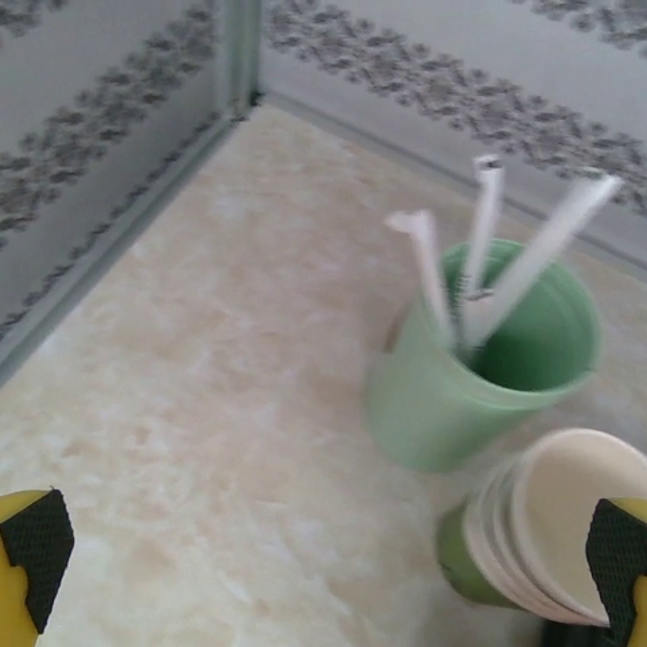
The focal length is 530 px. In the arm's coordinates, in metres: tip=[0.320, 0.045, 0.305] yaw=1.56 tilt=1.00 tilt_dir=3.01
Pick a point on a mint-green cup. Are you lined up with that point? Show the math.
Mint-green cup: pixel (434, 410)
Spot straight below the gripper: (243, 608)
Gap right in the picture ≈ 0.100 m
Gap up in the picture ≈ 0.103 m
Picture right, in the arm's axes = (cos(yaw), sin(yaw)) = (cos(1.56), sin(1.56)) = (0.011, 1.000)
Picture up, in the arm's axes = (-sin(yaw), cos(yaw)) = (-1.000, 0.011)
Move = gap right * picture right + gap up * picture up = 0.100 * (0.011, 1.000) + 0.103 * (-1.000, 0.011) = (-0.102, 0.101) m
New position = tip + move = (0.320, 0.045) + (-0.102, 0.101) = (0.218, 0.146) m
Distance to move = sqrt((-0.102)^2 + 0.101^2) = 0.144 m
Lined up (within 0.02 m)? 0.144 >= 0.02, so no
